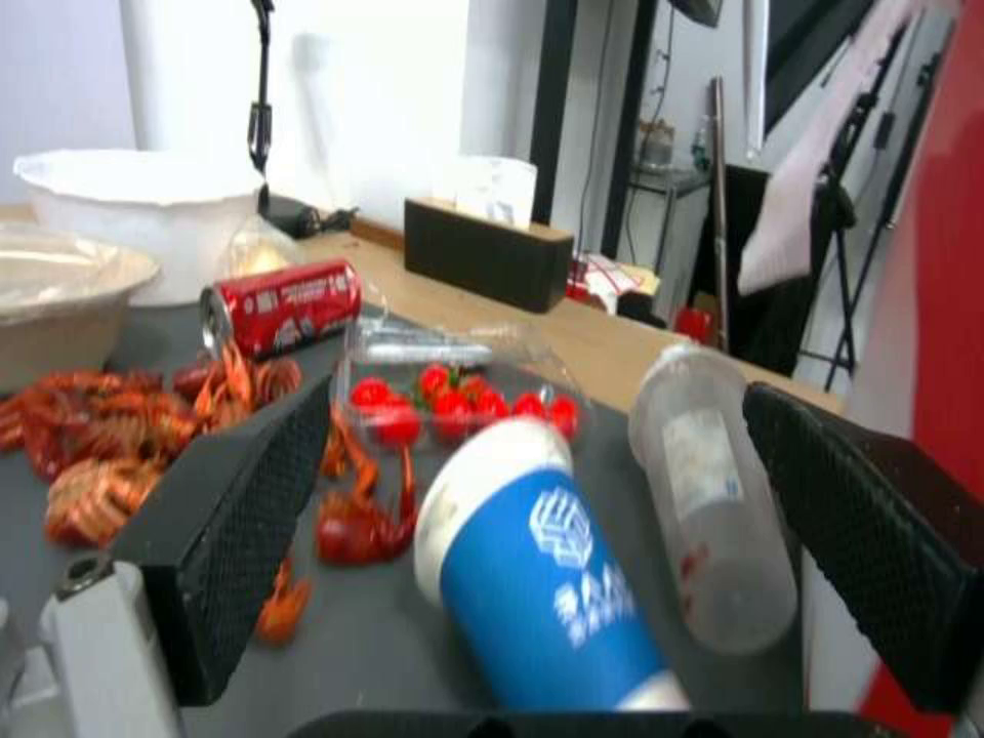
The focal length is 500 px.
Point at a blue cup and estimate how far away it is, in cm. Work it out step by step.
Pixel: (543, 574)
Edges: (458, 627), (610, 556)
Span in pixels = √((610 - 458)² + (627 - 556)²) = 168 px
Real span ≈ 7.1 cm
Distance = focal length × real span / span in pixels = 500 × 7.1 / 168 = 21.1 cm
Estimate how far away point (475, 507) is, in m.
0.220
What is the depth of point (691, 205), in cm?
203.0
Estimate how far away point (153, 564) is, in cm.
6.7
